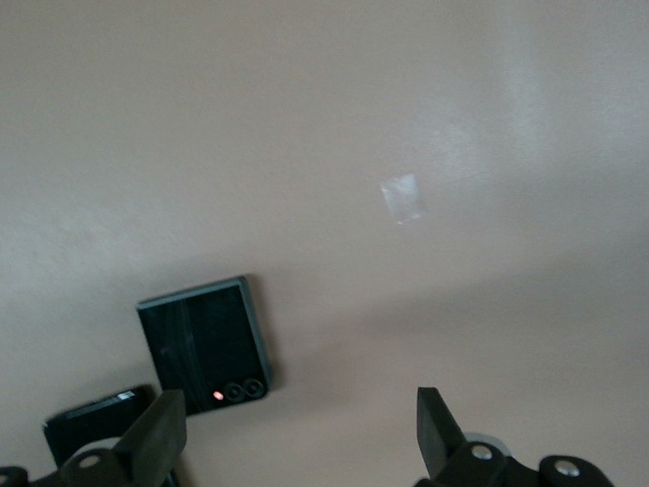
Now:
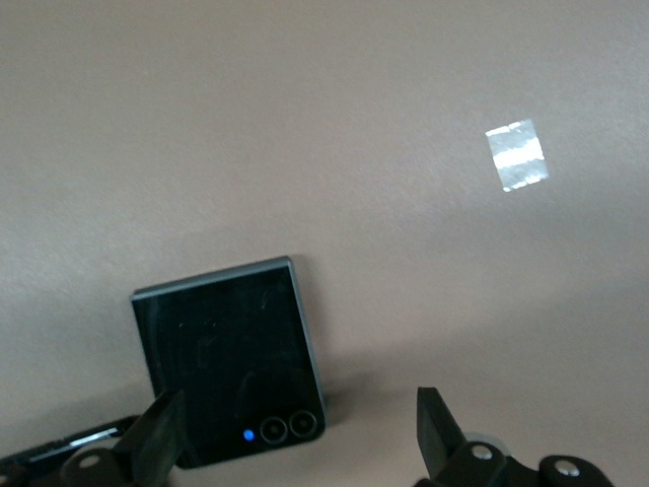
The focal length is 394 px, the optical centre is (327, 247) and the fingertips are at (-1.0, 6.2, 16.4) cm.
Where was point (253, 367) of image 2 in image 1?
[218, 351]
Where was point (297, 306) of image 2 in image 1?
[246, 311]
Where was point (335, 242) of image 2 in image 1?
[274, 264]
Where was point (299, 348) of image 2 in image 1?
[248, 338]
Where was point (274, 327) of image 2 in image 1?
[231, 325]
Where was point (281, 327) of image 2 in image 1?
[236, 324]
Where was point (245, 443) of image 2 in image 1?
[216, 401]
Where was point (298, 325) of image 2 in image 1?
[247, 324]
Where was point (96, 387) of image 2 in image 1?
[117, 364]
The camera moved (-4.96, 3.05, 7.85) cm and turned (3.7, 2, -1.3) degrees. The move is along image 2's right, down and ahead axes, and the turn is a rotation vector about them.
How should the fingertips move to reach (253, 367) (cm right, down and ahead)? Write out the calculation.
Match in image 1: (218, 351)
Lens distortion: small
With the camera's turn undone = (218, 351) rotated by (-3.7, -2, 1.3) degrees = (198, 377)
Parallax in x = 198 − 253 = -55 px
Pixels from centre = 198 − 327 = -129 px
Depth = (focal length × move right − pixels from centre × move ahead) ÷ parallax = (394 × (-4.96) − (-129) × 7.85) ÷ (-55) = (-1954.24 − (-1012.65)) ÷ (-55) = -941.59 ÷ (-55) = 17.1 cm
Right of the camera = (x − centre x) × depth ÷ focal length = (253 − 327) × 17.1 ÷ 394 = -3.2 cm
Down from the camera = (y − centre y) × depth ÷ focal length = (367 − 247) × 17.1 ÷ 394 = 5.2 cm
Offset = (right, down, depth) − fingertips = (-3.2, 5.2, 17.1) − (-1.0, 6.2, 16.4) = (-2.2, -1.0, 0.7) cm
Between the fingers? maybe
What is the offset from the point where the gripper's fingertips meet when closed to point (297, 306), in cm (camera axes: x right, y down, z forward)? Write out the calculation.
Match in image 1: (246, 311)
Lens distortion: small
With the camera's turn undone = (246, 311) rotated by (-3.7, -2, 1.3) degrees = (229, 336)
Parallax in x = 229 − 297 = -68 px
Pixels from centre = 229 − 327 = -98 px
Depth = (focal length × move right − pixels from centre × move ahead) ÷ parallax = (394 × (-4.96) − (-98) × 7.85) ÷ (-68) = (-1954.24 − (-769.3)) ÷ (-68) = -1184.94 ÷ (-68) = 17.4 cm
Right of the camera = (x − centre x) × depth ÷ focal length = (297 − 327) × 17.4 ÷ 394 = -1.3 cm
Down from the camera = (y − centre y) × depth ÷ focal length = (306 − 247) × 17.4 ÷ 394 = 2.6 cm
Offset = (right, down, depth) − fingertips = (-1.3, 2.6, 17.4) − (-1.0, 6.2, 16.4) = (-0.3, -3.6, 1.0) cm
Between the fingers? no
